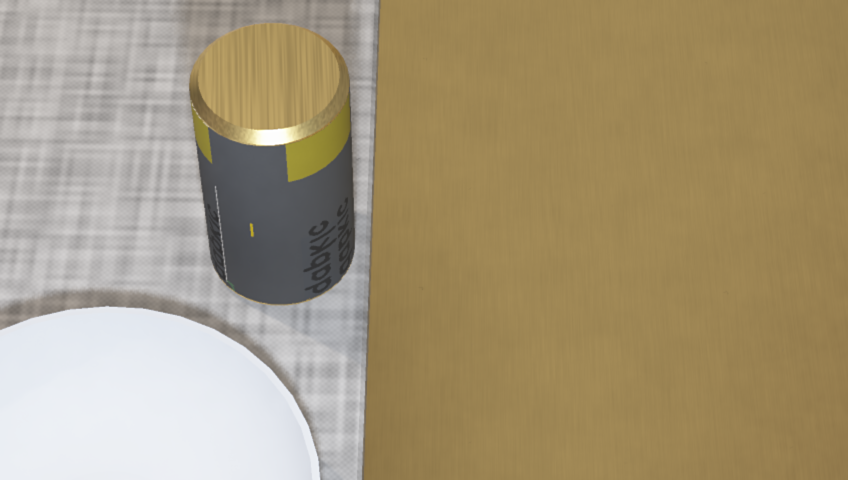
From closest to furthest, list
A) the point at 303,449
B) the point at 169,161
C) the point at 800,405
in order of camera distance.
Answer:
1. the point at 303,449
2. the point at 169,161
3. the point at 800,405

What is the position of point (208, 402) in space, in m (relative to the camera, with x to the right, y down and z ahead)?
(-0.091, 0.068, 0.871)

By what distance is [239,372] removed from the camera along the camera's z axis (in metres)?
0.860

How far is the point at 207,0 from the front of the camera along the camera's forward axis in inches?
40.80

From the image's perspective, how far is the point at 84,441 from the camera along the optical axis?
877 mm

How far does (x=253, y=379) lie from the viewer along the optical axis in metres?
0.855

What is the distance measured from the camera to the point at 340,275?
3.040ft

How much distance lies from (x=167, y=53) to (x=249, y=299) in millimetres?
158

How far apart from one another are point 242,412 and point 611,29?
1301 millimetres

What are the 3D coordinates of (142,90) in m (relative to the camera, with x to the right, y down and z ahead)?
(-0.136, -0.072, 1.001)

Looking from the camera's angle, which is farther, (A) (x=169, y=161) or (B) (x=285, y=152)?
(A) (x=169, y=161)

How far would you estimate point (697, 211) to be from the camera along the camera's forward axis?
1966mm

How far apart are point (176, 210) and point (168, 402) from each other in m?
0.116

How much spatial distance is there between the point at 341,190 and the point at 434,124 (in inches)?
45.30

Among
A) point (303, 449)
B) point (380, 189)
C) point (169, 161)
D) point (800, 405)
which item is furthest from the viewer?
point (380, 189)

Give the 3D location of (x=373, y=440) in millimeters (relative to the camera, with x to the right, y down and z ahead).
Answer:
(-44, 176, 1813)

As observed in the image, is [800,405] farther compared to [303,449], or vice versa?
[800,405]

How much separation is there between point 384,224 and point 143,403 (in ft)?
3.551

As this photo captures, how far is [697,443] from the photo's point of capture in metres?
1.814

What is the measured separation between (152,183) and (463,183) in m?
1.031

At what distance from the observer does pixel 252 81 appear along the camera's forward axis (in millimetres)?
844

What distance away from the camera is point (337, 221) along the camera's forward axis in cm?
89.3

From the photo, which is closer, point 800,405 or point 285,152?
point 285,152
